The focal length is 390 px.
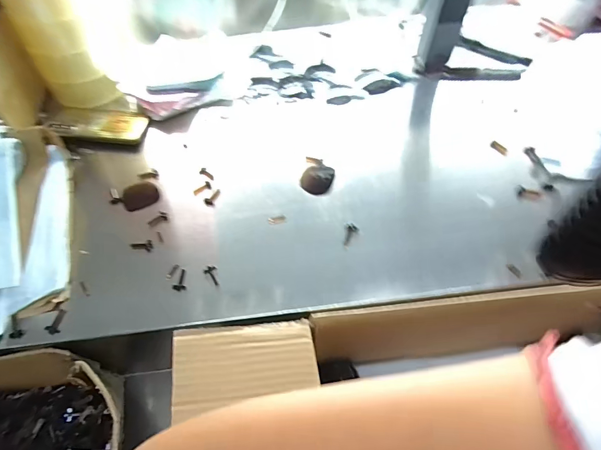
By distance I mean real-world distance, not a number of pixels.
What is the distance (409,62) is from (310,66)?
17.7cm

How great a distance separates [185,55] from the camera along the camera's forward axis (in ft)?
2.376

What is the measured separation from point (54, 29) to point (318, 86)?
16.31 inches

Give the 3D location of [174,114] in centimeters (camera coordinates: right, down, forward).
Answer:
(-20.9, -17.9, 65.2)

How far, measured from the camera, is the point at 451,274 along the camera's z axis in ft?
1.556

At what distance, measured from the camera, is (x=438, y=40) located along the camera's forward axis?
0.697 m

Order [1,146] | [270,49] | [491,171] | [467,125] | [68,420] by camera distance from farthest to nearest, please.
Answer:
[270,49] → [467,125] → [491,171] → [1,146] → [68,420]

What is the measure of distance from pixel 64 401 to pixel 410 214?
500 millimetres

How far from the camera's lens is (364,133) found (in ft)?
2.074

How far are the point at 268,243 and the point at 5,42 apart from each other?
512 mm

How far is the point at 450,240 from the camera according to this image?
49.9 cm

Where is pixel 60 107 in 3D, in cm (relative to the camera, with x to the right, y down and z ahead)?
(-42.6, -20.5, 68.6)

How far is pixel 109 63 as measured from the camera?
0.660 meters

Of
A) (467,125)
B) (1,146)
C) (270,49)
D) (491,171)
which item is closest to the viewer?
(1,146)

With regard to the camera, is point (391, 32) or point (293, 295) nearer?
point (293, 295)

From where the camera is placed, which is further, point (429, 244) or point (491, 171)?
point (491, 171)

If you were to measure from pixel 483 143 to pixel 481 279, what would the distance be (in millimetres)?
247

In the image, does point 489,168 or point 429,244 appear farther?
point 489,168

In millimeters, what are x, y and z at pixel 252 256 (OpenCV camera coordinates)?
(-61, 41, 490)

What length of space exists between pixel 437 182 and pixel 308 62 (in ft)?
1.128

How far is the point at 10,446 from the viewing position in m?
0.404

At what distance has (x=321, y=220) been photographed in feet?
1.696

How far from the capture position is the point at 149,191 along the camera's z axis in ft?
1.779
